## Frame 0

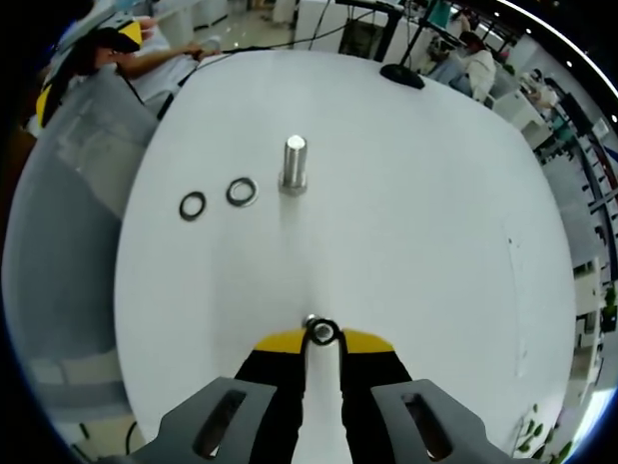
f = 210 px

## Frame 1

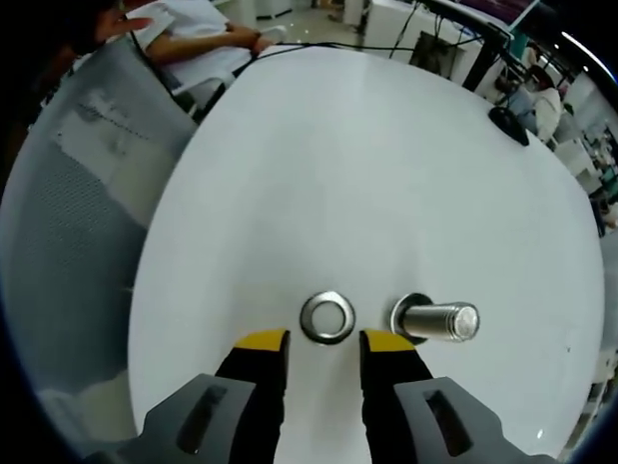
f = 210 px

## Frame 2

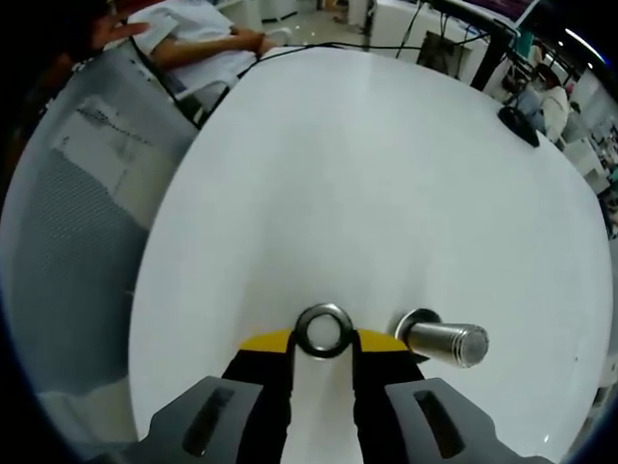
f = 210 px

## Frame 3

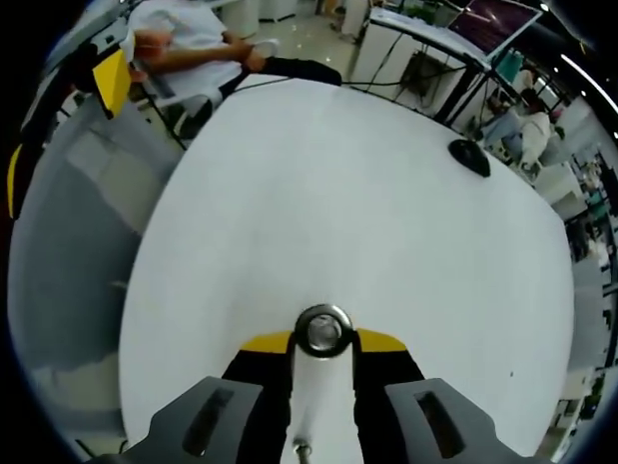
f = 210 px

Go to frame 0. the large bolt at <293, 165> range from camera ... 18.3 cm
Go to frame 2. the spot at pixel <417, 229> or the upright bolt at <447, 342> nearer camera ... The upright bolt at <447, 342>
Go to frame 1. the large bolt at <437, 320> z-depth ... 7.8 cm
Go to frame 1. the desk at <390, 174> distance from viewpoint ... 16.9 cm
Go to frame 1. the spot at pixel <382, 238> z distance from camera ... 14.8 cm
